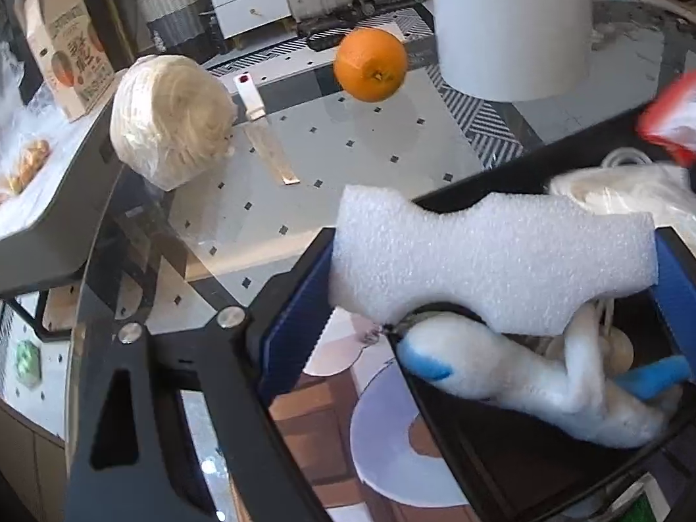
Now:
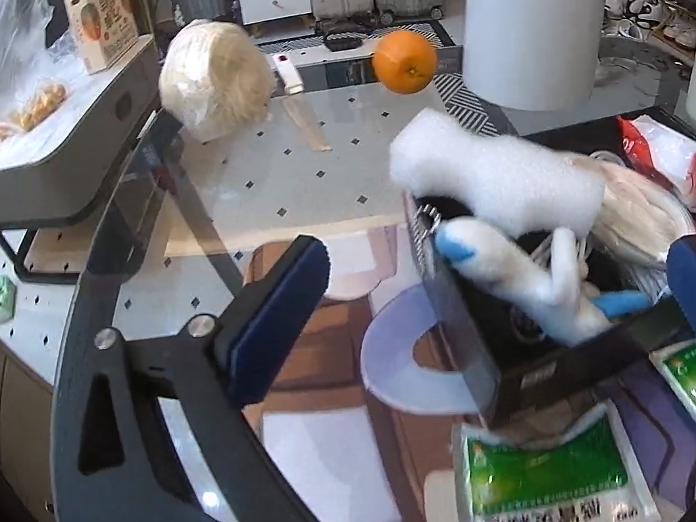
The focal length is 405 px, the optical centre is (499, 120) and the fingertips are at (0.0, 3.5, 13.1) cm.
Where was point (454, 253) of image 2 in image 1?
[424, 371]
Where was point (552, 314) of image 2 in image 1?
[575, 420]
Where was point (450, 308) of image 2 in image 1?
[432, 415]
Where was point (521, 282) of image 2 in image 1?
[525, 390]
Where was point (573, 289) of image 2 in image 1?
[595, 395]
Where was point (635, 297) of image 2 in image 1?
[676, 365]
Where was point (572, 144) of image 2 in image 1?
[582, 154]
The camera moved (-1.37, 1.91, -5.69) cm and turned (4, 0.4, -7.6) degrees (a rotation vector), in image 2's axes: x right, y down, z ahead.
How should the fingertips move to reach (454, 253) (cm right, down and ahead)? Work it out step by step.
Match in image 1: (424, 371)
Lens distortion: too large to triangulate
Depth by eye ≈ 14.0 cm
Right of the camera ≈ -1.6 cm
Down from the camera ≈ 4.8 cm
From the fingertips = (right, down, depth) − fingertips = (-1.6, 4.8, 14.0) − (0.0, 3.5, 13.1) = (-1.6, 1.3, 0.9) cm
Between the fingers? maybe
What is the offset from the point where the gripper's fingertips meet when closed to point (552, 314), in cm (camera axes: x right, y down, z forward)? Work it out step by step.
Match in image 1: (575, 420)
Lens distortion: too large to triangulate
Depth by eye ≈ 13.9 cm
Right of the camera ≈ 2.0 cm
Down from the camera ≈ 7.3 cm
From the fingertips = (right, down, depth) − fingertips = (2.0, 7.3, 13.9) − (0.0, 3.5, 13.1) = (2.0, 3.8, 0.8) cm
Between the fingers? no
